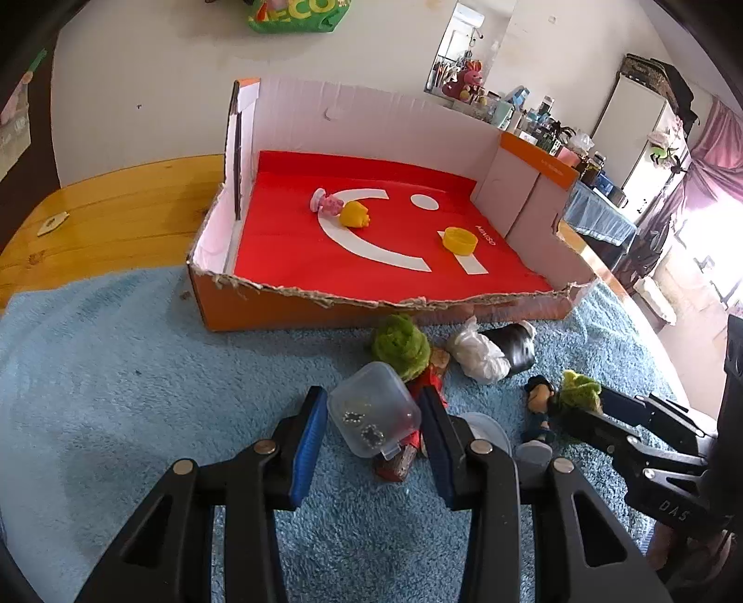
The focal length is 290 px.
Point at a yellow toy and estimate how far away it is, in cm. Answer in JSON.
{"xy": [355, 214], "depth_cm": 21.2}
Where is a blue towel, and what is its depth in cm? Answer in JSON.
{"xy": [140, 394], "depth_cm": 10.2}
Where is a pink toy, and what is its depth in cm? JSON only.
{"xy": [325, 202], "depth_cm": 21.4}
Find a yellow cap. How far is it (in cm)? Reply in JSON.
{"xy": [460, 240], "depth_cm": 23.9}
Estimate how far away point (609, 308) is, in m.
0.273
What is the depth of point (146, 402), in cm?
10.1
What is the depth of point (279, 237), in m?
0.193
